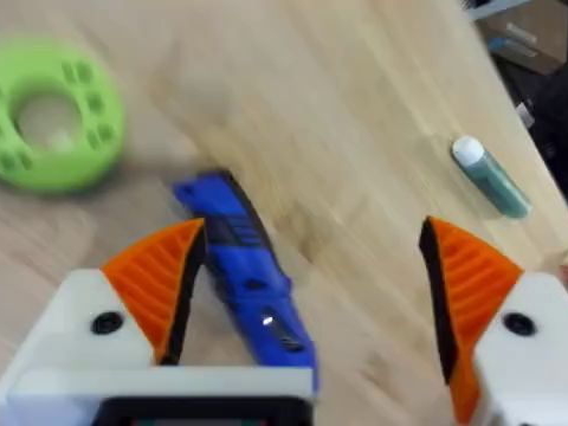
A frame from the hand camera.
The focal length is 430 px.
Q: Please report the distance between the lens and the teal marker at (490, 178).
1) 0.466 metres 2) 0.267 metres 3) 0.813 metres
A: 1
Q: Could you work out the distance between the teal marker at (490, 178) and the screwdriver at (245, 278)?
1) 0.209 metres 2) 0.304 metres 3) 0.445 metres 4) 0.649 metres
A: 2
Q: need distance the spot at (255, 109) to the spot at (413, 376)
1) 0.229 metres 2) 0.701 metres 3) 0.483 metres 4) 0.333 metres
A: 4
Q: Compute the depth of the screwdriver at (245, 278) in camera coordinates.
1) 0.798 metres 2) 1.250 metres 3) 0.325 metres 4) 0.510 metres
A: 3
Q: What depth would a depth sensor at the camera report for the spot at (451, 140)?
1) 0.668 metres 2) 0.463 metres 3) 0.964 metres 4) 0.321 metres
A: 2
